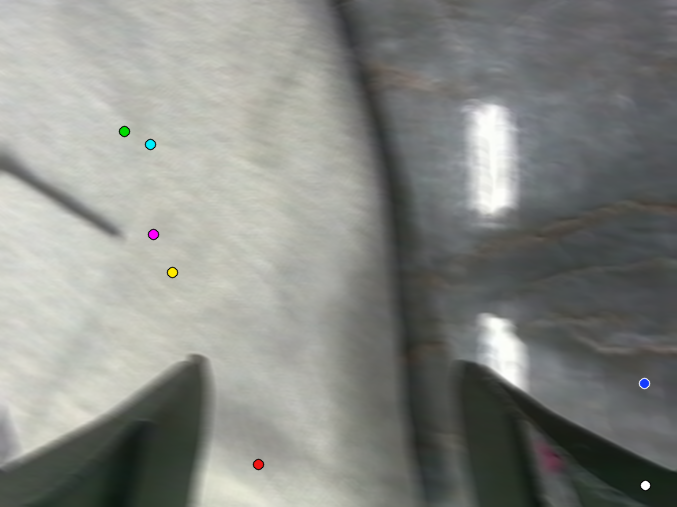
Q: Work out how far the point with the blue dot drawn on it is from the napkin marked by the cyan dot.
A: 16.3 cm
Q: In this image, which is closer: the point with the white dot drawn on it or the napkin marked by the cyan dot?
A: the point with the white dot drawn on it
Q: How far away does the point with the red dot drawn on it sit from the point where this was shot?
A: 18.5 cm
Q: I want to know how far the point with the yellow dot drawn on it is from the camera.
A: 21.9 cm
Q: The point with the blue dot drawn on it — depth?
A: 14.7 cm
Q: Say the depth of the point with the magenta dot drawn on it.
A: 22.1 cm
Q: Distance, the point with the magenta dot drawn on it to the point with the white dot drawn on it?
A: 18.2 cm
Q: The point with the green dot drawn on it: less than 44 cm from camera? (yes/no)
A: yes
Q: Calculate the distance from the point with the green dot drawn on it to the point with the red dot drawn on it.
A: 12.0 cm
